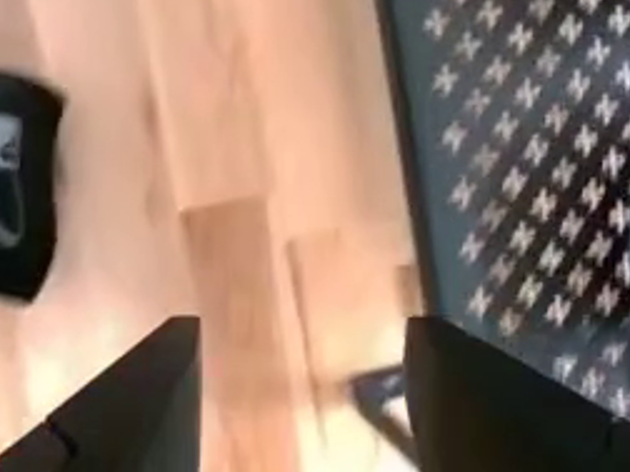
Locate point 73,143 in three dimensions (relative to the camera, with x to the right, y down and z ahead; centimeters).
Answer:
(-10.3, -3.9, 33.5)

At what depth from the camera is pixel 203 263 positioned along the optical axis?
1.166 ft

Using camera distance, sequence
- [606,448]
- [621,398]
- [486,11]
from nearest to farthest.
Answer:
[606,448], [486,11], [621,398]

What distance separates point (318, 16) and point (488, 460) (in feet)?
0.985

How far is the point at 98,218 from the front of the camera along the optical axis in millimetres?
341

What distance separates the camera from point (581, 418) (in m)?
0.077

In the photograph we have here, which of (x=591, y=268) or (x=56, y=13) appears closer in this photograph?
(x=591, y=268)

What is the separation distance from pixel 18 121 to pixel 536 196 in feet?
0.654

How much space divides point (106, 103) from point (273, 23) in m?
0.081

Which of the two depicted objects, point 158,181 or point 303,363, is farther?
point 303,363

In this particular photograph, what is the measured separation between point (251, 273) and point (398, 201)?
0.247 ft

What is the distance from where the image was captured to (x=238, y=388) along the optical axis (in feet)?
1.200

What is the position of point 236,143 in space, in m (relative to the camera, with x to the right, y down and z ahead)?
(-0.035, -0.041, 0.353)

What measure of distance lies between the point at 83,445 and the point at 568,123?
202mm

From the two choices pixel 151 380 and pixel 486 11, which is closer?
pixel 151 380

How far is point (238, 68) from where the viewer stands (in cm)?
35.0

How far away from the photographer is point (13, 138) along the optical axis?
0.313 metres

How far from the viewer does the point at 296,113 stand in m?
0.359

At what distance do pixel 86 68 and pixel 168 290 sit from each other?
10.2 centimetres

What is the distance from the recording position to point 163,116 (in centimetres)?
34.4

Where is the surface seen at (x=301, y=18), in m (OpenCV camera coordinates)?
(-0.007, -0.096, 0.354)

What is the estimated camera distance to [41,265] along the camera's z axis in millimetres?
320

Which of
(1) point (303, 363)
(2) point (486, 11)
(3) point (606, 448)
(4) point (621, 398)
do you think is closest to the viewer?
(3) point (606, 448)
